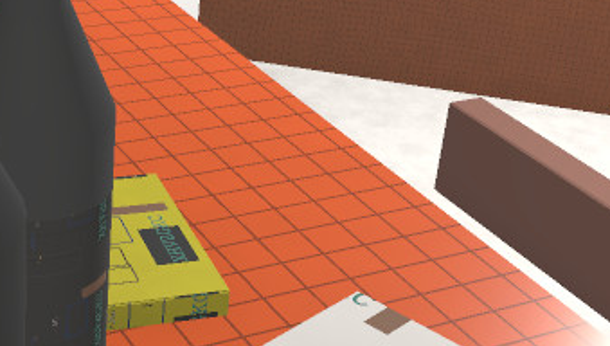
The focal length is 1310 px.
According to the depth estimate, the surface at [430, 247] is 870 mm from the camera.
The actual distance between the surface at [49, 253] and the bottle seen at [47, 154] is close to 48 mm.
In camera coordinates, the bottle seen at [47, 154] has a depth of 536 mm.
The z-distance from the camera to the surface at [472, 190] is 2741 mm.
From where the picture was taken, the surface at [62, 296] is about 573 mm away.
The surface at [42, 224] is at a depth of 551 mm.
